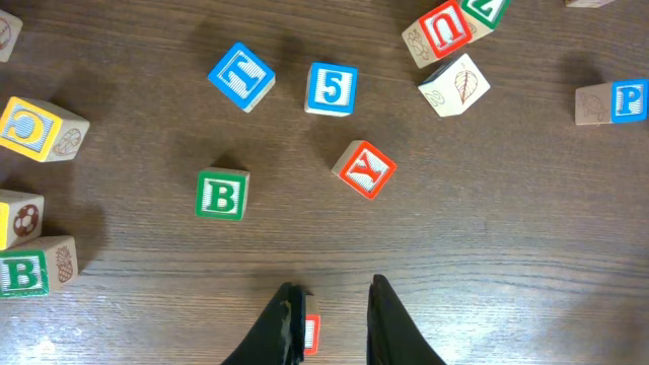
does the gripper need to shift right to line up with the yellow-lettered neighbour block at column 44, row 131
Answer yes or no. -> No
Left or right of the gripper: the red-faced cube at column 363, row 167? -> right
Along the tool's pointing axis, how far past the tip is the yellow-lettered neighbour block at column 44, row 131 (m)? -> 0.117
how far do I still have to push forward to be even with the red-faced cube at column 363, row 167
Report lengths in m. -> 0.134
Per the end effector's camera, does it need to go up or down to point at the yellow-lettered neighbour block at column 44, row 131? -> up
